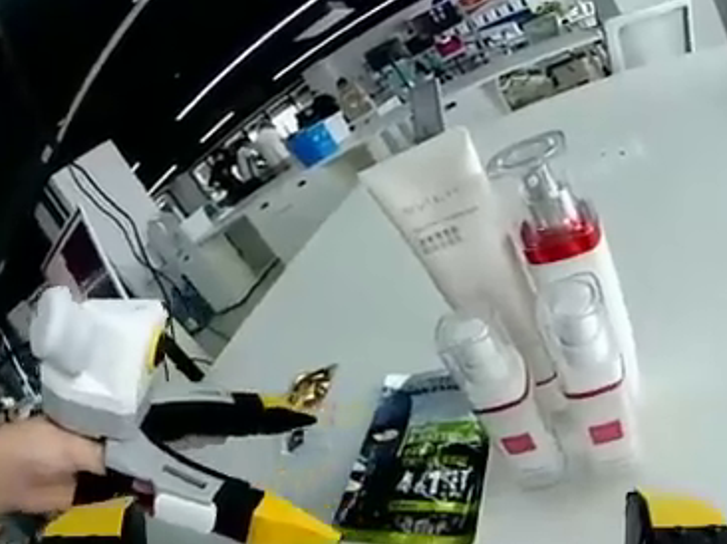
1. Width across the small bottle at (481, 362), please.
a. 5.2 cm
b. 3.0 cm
b.
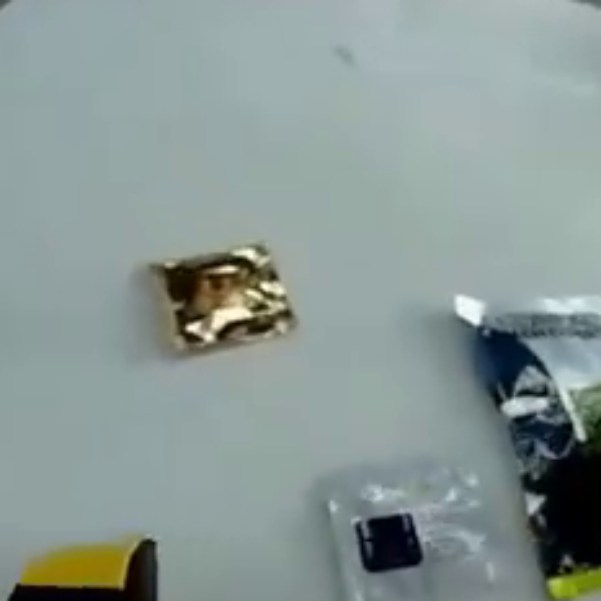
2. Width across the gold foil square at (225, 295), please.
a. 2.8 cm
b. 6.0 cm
b.
